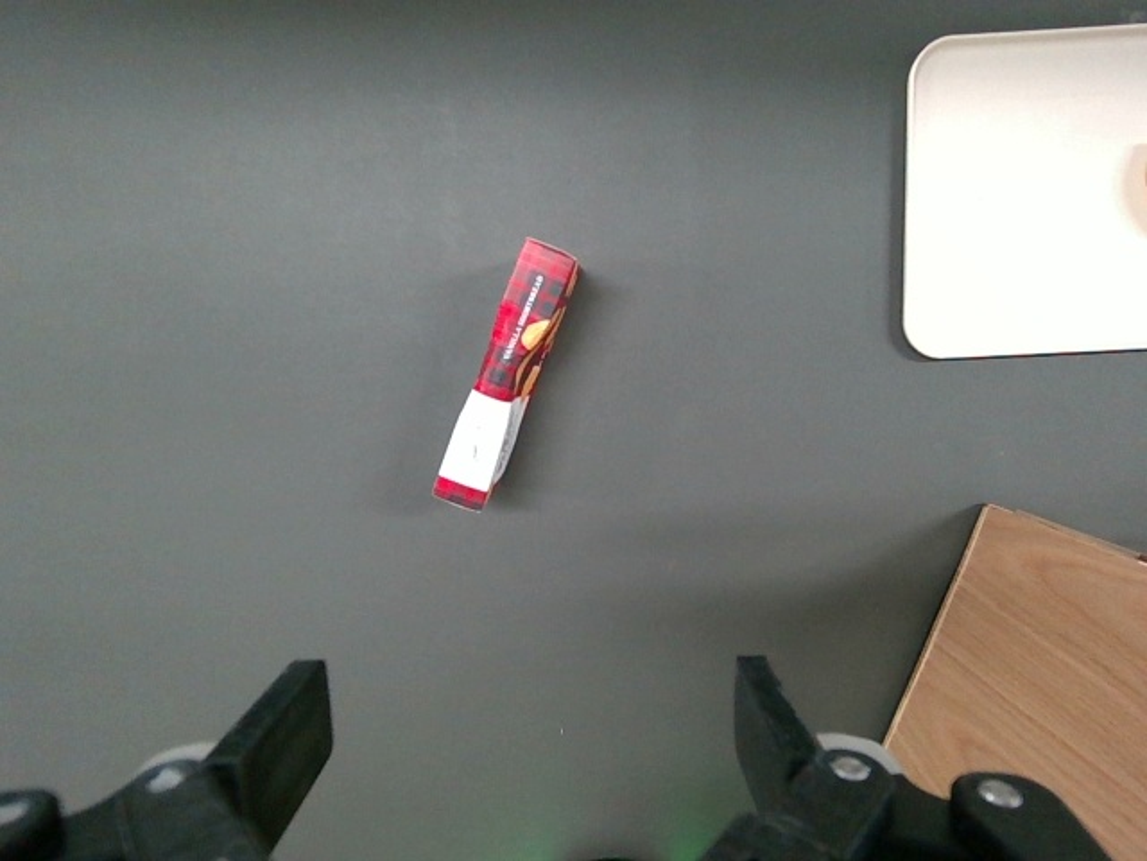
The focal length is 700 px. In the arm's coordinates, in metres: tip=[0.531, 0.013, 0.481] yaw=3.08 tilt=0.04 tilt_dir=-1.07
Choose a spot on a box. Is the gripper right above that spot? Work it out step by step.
Box: pixel (506, 375)
Going straight down, the gripper lands at: (573, 428)
Gap right in the image ~ -0.047 m
Gap up in the image ~ 0.052 m
Image right, in the arm's axes = (cos(yaw), sin(yaw)) = (cos(3.08), sin(3.08)) = (-0.998, 0.062)
Image up, in the arm's axes = (-sin(yaw), cos(yaw)) = (-0.062, -0.998)
Move = gap right * image right + gap up * image up = -0.047 * (-0.998, 0.062) + 0.052 * (-0.062, -0.998) = (0.044, -0.055) m
Target = tip + move = (0.531, 0.013) + (0.044, -0.055) = (0.575, -0.042) m
Distance to move = sqrt(0.044**2 + (-0.055)**2) = 0.070 m
Lined up (within 0.02 m)? 0.070 >= 0.02, so no
